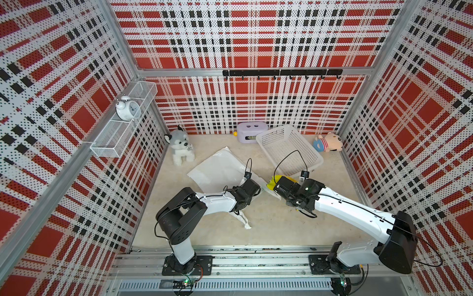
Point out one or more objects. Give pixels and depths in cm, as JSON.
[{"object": "pink pig plush toy", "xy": [330, 142], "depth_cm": 110.5}]
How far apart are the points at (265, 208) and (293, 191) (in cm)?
35.4
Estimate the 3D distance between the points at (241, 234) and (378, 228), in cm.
56.5
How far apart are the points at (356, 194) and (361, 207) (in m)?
0.588
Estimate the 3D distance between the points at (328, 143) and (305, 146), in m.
0.160
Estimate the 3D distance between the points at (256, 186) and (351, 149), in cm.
77.3
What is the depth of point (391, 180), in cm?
83.6
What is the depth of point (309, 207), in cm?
54.7
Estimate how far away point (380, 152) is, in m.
0.905
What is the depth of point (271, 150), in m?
1.148
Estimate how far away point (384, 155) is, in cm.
87.2
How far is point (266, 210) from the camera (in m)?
0.906
